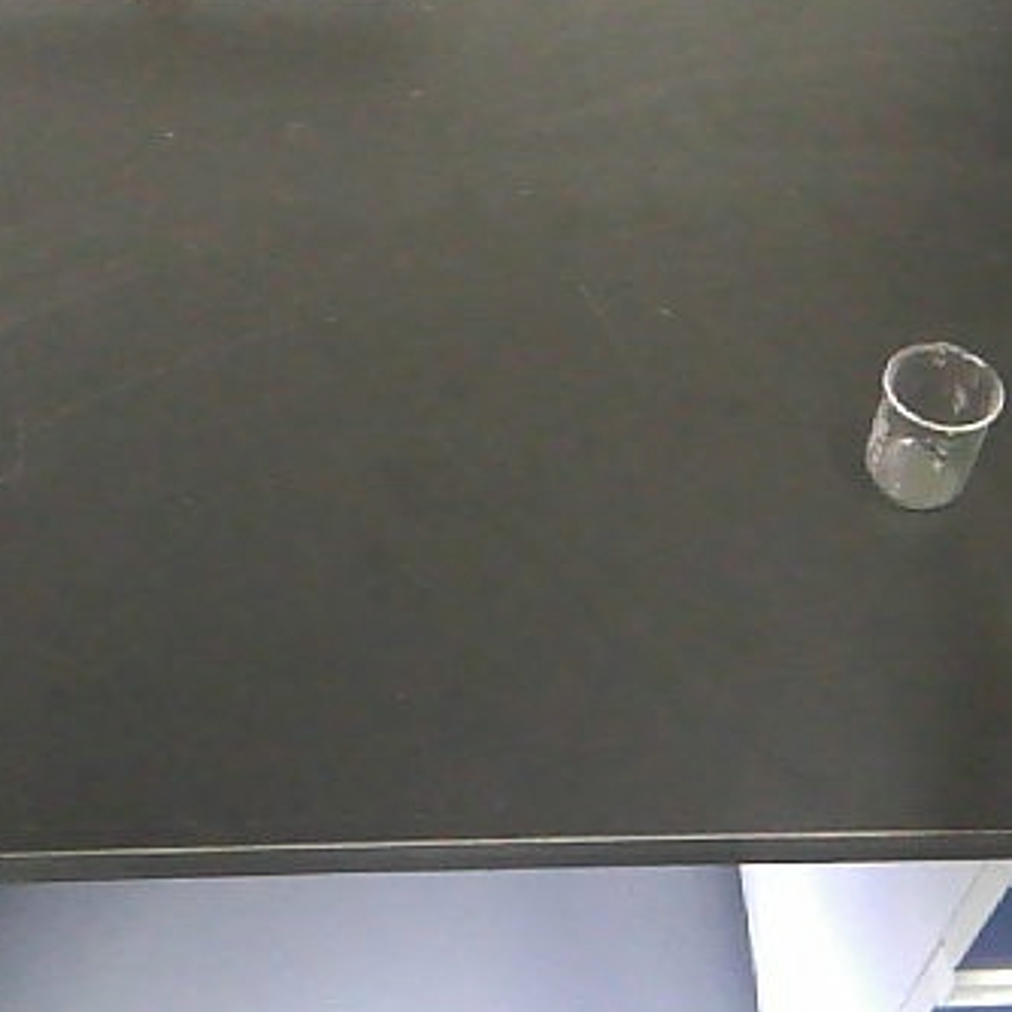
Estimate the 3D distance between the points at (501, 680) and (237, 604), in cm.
11.4
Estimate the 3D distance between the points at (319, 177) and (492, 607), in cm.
28.8
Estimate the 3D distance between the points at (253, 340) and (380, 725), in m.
0.218
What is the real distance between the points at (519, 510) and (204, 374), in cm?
16.6
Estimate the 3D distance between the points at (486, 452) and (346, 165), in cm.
21.1
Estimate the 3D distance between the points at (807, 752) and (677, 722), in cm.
5.1
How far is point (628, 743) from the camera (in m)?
0.573
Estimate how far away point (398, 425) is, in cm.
67.8
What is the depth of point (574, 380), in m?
0.697
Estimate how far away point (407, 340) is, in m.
0.709
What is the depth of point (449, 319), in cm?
72.3
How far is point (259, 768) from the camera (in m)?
0.566
